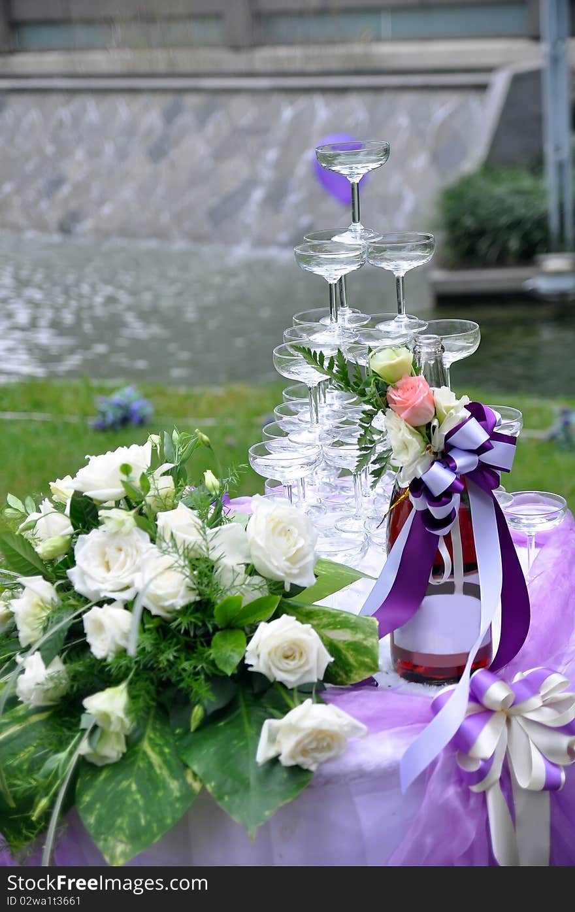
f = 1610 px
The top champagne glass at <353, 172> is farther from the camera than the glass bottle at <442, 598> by 0.23 m.
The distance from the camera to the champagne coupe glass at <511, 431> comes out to 1.59 m.
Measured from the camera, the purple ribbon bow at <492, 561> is 1.49 m away.
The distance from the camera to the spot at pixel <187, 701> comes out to 1.44 m.
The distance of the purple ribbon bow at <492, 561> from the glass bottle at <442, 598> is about 0.06 m.
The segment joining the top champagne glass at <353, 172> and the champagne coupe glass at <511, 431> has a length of 0.34 m.
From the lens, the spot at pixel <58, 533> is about 1.51 m away.
